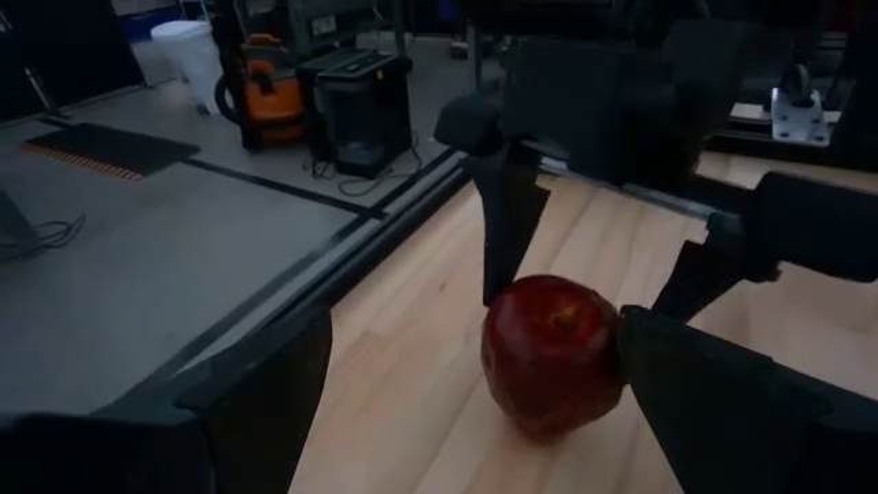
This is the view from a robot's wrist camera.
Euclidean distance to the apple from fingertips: 98 millimeters.
